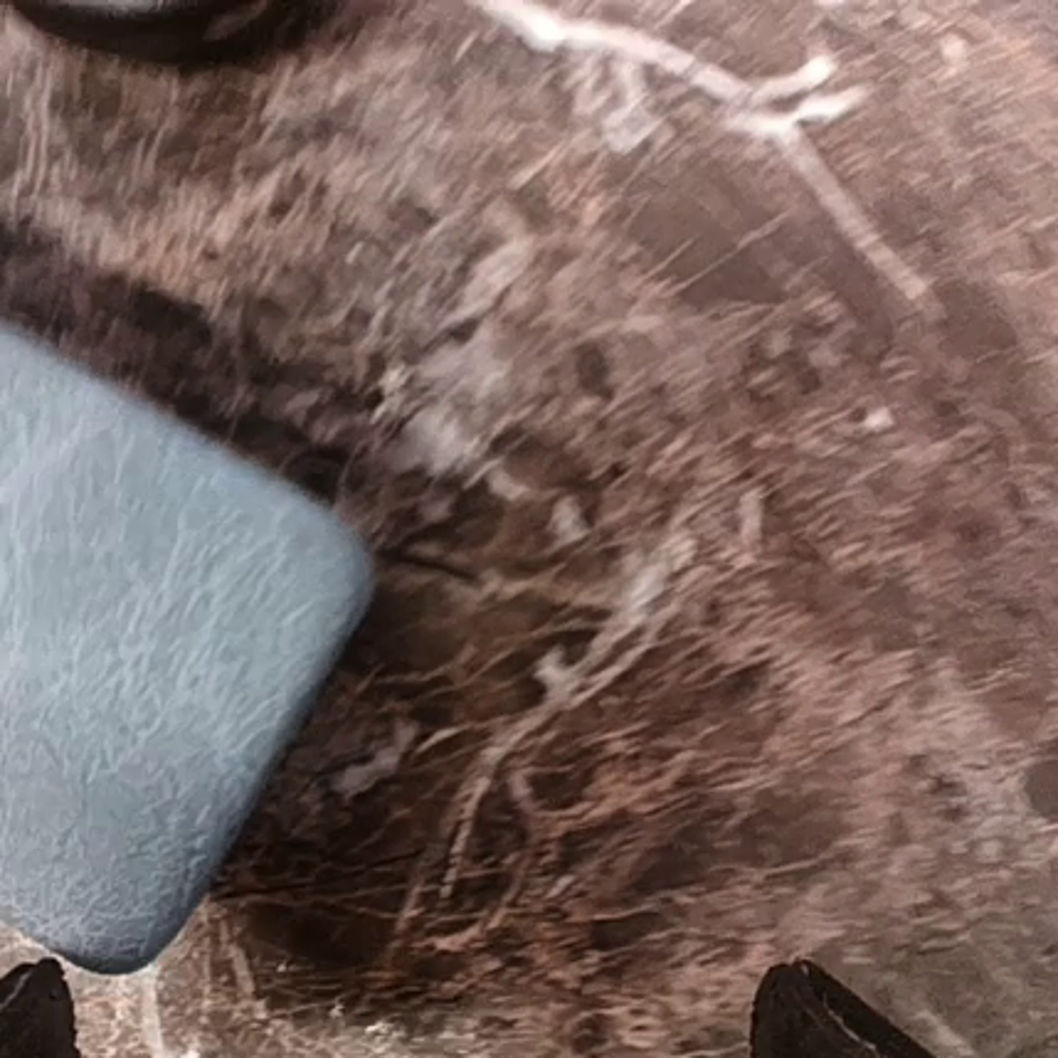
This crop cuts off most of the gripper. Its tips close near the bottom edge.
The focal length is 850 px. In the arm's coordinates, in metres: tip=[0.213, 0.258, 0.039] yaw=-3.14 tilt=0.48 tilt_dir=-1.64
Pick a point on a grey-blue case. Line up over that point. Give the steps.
Grey-blue case: at (43, 627)
Going straight down, the gripper lands at: (406, 930)
Gap right in the picture ≈ -0.044 m
Gap up in the picture ≈ 0.048 m
Picture right, in the arm's axes = (cos(yaw), sin(yaw)) = (cos(-3.14), sin(-3.14)) = (-1.000, -0.002)
Picture up, in the arm's axes = (-sin(yaw), cos(yaw)) = (0.002, -1.000)
Move = gap right * picture right + gap up * picture up = -0.044 * (-1.000, -0.002) + 0.048 * (0.002, -1.000) = (0.044, -0.048) m
Target = tip + move = (0.213, 0.258) + (0.044, -0.048) = (0.257, 0.210) m
Distance to move = sqrt(0.044^2 + (-0.048)^2) = 0.065 m
Lined up to begin with (within 0.02 m)? 0.065 >= 0.02, so no
